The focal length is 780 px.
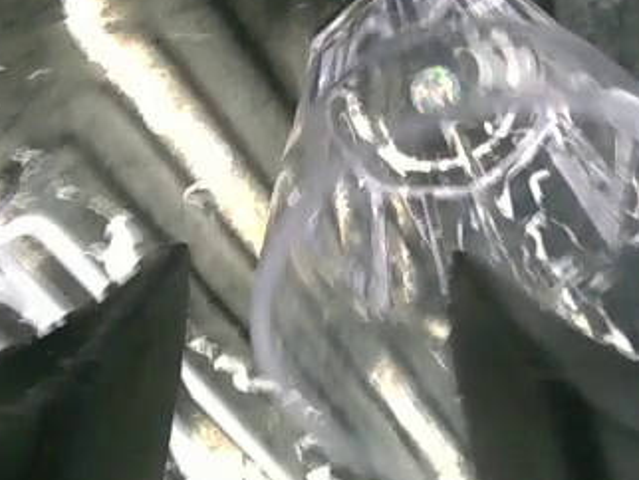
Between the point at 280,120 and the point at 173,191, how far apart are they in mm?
38

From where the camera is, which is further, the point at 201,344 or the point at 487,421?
the point at 201,344

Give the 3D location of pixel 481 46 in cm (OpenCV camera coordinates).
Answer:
(4.1, -4.9, 19.5)

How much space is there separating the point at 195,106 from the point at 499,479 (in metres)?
0.128

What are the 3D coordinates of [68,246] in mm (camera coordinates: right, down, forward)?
(-74, 2, 231)

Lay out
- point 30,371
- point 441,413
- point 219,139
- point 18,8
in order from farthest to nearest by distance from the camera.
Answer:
point 441,413
point 219,139
point 18,8
point 30,371

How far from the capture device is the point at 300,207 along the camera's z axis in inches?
8.81

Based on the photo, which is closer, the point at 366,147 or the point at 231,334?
the point at 366,147

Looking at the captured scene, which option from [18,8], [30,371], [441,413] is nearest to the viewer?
[30,371]

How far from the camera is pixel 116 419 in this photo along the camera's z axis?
0.100 meters

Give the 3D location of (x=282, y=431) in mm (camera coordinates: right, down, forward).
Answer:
(-13, 67, 280)

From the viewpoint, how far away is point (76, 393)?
0.086 m

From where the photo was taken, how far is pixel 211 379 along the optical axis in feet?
0.867

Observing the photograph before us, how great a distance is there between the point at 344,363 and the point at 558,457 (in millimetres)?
179

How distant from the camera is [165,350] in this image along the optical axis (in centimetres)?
13.0

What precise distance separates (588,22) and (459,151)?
0.048 meters

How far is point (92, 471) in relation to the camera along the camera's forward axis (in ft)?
0.302

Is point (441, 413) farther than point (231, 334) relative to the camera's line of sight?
Yes

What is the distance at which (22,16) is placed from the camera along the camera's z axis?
0.618 ft

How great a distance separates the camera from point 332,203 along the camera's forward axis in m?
0.224

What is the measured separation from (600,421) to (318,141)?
14.8cm

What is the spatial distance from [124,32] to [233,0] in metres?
0.029

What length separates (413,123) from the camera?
209mm
